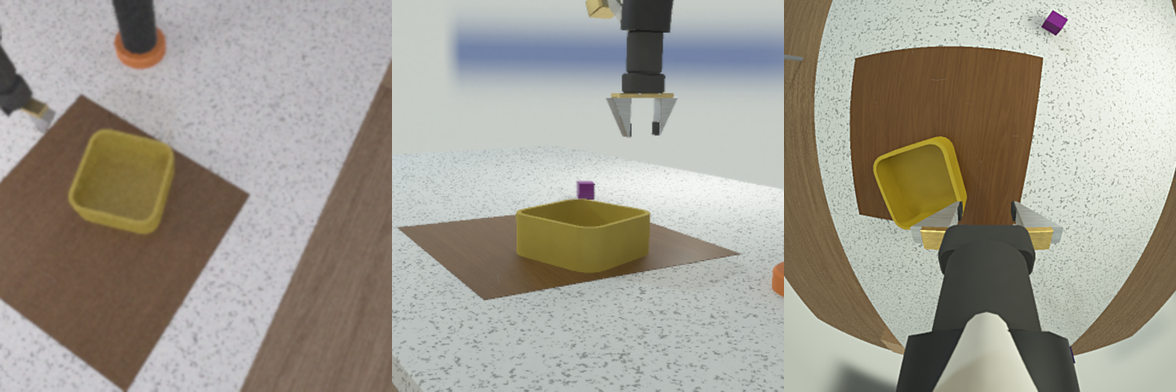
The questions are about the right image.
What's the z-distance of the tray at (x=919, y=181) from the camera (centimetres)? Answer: 30.5
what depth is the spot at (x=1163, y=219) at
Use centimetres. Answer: 126.9
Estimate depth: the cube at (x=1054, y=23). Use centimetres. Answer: 17.0
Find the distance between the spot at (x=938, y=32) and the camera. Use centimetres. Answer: 20.6
